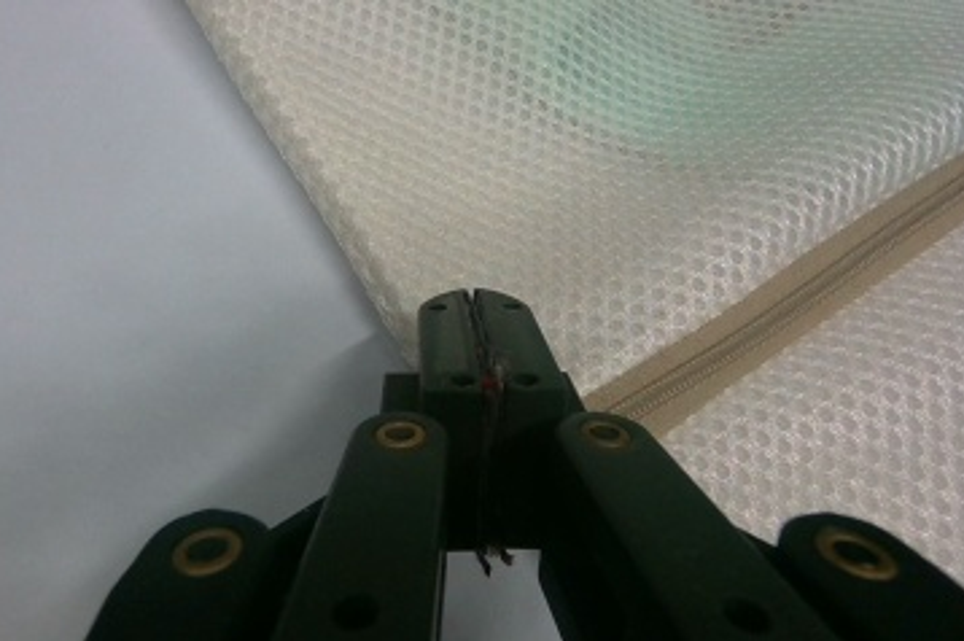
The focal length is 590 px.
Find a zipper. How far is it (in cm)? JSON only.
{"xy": [790, 302], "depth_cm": 11.4}
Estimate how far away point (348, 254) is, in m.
0.12
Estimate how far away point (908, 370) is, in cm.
11.3
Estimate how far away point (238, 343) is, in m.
0.12
